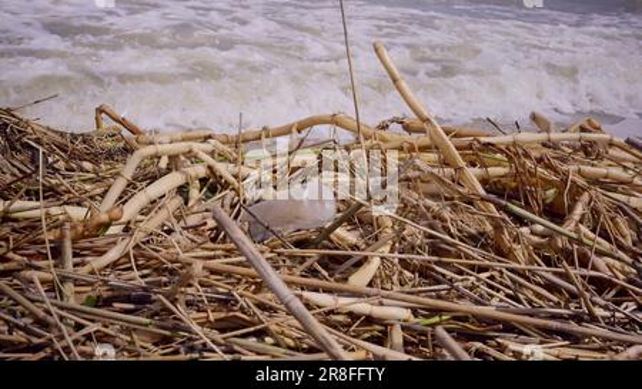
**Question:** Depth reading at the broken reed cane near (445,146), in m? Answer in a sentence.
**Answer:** The camera is separated from the broken reed cane near (445,146) by 2.02 meters.

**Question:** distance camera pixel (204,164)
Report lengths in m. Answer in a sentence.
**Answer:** From the viewpoint of this photo, pixel (204,164) is 2.09 meters away.

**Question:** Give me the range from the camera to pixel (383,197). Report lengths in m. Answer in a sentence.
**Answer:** The distance from the camera to pixel (383,197) is 1.99 meters.

